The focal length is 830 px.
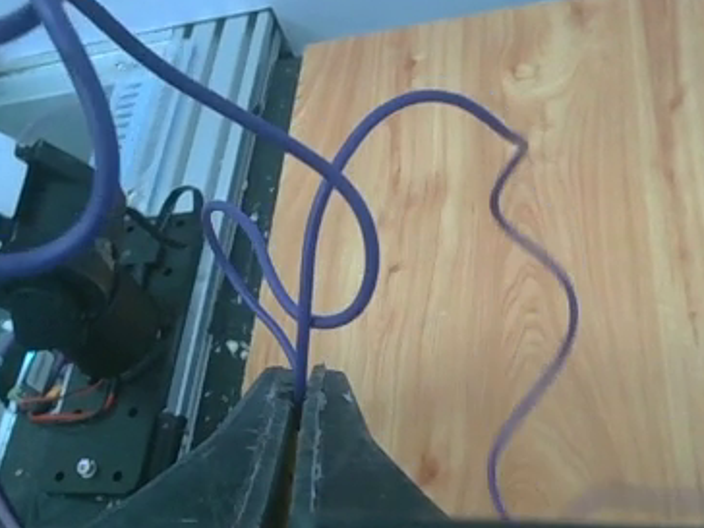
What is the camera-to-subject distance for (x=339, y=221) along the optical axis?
0.543 metres

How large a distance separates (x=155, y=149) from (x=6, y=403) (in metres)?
0.218

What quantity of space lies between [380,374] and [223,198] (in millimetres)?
190

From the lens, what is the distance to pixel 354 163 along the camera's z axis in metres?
0.567

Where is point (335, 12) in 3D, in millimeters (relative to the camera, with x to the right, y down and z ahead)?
(-14, -204, 681)

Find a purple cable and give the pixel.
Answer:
[302, 351]

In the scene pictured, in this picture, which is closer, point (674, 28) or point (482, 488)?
point (482, 488)

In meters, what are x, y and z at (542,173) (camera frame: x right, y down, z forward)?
(0.116, -0.055, 0.514)

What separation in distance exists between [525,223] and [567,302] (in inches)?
2.39

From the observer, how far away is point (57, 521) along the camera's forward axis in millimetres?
470

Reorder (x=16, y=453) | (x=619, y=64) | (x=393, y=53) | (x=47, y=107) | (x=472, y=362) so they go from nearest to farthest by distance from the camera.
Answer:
1. (x=472, y=362)
2. (x=16, y=453)
3. (x=619, y=64)
4. (x=393, y=53)
5. (x=47, y=107)

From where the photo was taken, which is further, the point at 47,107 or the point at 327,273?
the point at 47,107

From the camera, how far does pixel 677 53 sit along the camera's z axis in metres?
0.534

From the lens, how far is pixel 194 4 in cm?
69.3

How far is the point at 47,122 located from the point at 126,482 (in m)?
0.357

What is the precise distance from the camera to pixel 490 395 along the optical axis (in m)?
0.443

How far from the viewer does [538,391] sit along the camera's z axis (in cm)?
43.5

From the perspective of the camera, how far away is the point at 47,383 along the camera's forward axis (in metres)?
0.531
